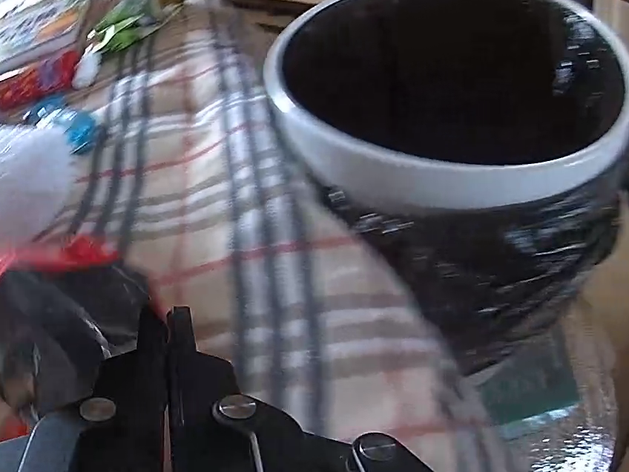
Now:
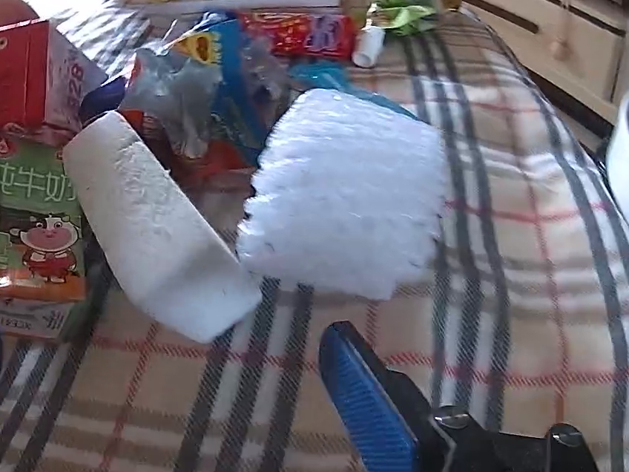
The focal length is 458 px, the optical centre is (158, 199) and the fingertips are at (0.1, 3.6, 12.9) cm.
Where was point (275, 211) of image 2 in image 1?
out of view
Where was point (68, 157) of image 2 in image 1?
out of view
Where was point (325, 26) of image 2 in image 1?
[49, 67]
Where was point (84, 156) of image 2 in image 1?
out of view
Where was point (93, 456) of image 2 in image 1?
out of view
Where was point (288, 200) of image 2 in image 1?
out of view
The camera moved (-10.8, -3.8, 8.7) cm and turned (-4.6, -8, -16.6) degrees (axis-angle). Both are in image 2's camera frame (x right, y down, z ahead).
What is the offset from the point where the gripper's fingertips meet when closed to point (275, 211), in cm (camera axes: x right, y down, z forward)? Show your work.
Same point in image 1: out of view, so can't triangulate
Estimated depth ≈ 12.4 cm
Right of the camera = (x − centre x) × depth / focal length = (275 − 158) × 12.4 / 458 = 3.2 cm
Down from the camera = (y − centre y) × depth / focal length = (211 − 199) × 12.4 / 458 = 0.3 cm
Offset = (right, down, depth) − fingertips = (3.2, 0.3, 12.4) − (0.1, 3.6, 12.9) = (3.1, -3.3, -0.5) cm
Between the fingers? no
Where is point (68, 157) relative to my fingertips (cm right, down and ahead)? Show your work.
Same point in image 1: out of view, so can't triangulate
Estimated depth ≈ 16.6 cm
Right of the camera = (x − centre x) × depth / focal length = (68 − 158) × 16.6 / 458 = -3.3 cm
Down from the camera = (y − centre y) × depth / focal length = (157 − 199) × 16.6 / 458 = -1.5 cm
Offset = (right, down, depth) − fingertips = (-3.3, -1.5, 16.6) − (0.1, 3.6, 12.9) = (-3.4, -5.1, 3.7) cm
Between the fingers? no
